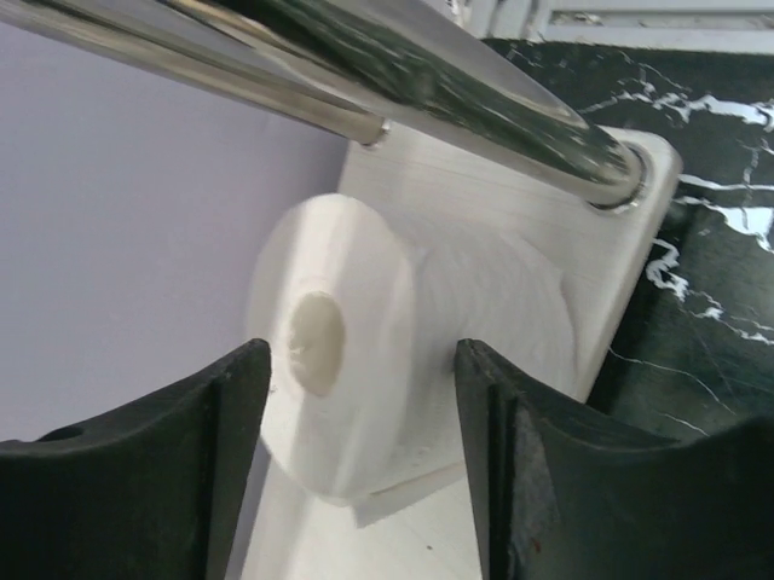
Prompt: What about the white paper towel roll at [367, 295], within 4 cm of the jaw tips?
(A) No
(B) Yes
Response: B

